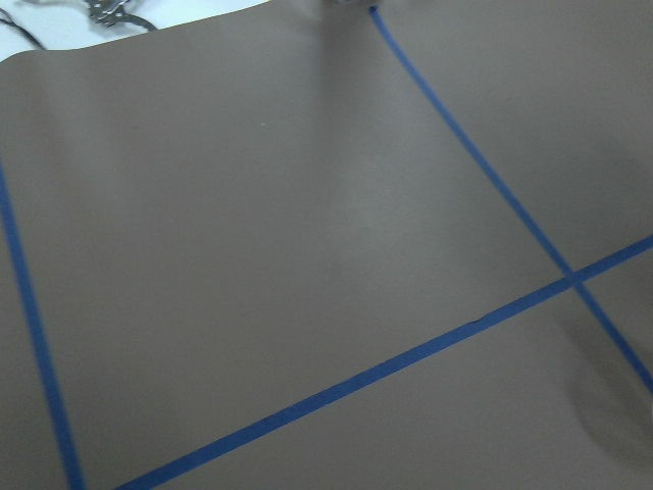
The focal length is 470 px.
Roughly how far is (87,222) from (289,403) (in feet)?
0.705

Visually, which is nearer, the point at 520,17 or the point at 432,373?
the point at 432,373

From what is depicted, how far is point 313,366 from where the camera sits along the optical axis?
34.3 centimetres

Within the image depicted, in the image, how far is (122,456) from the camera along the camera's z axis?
0.986 feet

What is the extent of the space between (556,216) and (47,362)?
43.2cm

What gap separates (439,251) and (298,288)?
0.411 feet

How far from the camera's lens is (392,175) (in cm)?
43.8

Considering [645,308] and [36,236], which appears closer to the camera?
[36,236]

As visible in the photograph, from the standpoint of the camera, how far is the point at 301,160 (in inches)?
17.04

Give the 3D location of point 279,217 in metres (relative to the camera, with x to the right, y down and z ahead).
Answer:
(-0.040, -0.025, 0.400)

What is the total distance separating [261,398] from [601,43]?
580 mm

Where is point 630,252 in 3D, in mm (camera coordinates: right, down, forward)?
(274, 5, 427)

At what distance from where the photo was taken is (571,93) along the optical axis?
525mm

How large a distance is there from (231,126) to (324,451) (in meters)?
0.294

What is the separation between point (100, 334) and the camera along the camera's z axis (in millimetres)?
336

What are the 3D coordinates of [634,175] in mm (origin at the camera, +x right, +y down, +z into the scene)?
(309, -72, 475)

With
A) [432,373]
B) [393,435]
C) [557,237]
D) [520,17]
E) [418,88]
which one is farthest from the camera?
[520,17]

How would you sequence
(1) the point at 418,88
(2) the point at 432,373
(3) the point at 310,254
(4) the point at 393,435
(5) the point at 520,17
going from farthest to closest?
1. (5) the point at 520,17
2. (1) the point at 418,88
3. (3) the point at 310,254
4. (2) the point at 432,373
5. (4) the point at 393,435

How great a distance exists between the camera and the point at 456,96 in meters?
0.500

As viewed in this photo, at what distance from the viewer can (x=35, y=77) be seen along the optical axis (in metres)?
0.444

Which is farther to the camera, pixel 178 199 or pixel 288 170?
pixel 288 170

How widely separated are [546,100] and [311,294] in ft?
1.147

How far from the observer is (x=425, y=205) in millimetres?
425
